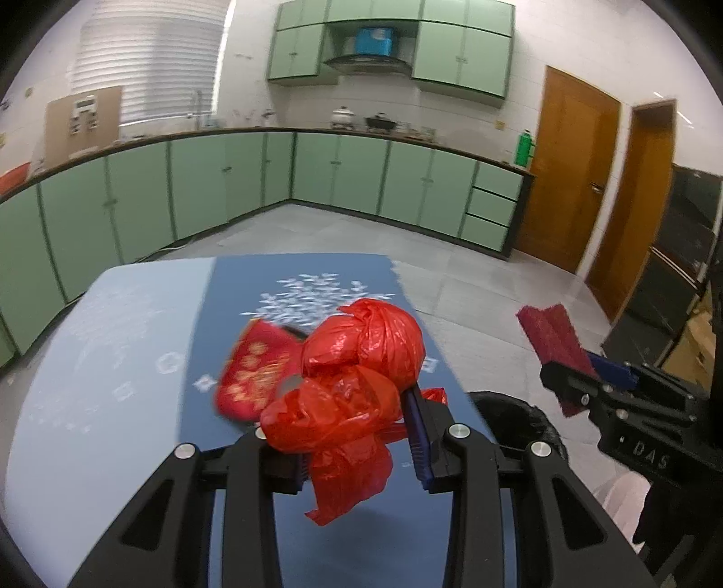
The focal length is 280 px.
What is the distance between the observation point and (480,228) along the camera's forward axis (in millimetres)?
2006

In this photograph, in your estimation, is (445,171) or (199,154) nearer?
(199,154)

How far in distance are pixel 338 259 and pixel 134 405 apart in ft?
1.295

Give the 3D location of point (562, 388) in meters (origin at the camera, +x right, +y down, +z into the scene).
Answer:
(0.116, 0.046, 0.125)

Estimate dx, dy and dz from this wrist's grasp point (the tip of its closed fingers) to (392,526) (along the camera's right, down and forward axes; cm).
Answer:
(2.2, 12.6, 2.6)

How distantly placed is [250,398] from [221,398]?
0.098 ft

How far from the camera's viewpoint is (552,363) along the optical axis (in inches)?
5.26

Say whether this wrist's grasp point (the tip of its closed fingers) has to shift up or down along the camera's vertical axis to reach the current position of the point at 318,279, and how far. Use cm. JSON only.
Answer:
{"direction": "up", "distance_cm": 8.0}

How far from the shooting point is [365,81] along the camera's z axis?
2.089 metres

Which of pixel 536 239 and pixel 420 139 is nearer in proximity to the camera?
pixel 420 139

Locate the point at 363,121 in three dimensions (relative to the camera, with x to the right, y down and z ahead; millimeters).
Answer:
(16, -1862, 2323)

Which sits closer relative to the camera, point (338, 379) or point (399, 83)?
point (338, 379)

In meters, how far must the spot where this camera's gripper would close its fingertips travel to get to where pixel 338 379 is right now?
0.046

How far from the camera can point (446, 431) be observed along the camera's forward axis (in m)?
0.075

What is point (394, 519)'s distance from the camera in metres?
0.161

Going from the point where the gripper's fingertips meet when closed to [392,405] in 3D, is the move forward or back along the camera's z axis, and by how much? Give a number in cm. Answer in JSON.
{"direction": "back", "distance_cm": 4.7}

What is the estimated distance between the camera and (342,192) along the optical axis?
2308 mm

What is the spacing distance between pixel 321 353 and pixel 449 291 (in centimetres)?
149.5

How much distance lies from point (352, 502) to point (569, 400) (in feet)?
0.416

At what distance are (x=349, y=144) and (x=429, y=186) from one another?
762 mm

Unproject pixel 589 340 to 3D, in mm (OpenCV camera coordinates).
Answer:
(1399, 198, 1274)

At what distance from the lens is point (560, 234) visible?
2.135 meters

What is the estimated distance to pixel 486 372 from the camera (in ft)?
3.291

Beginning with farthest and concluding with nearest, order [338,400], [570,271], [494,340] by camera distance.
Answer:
[570,271] > [494,340] > [338,400]

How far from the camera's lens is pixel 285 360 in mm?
216

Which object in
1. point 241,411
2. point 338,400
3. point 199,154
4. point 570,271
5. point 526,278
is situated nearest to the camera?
point 338,400

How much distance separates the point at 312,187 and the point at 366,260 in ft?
7.220
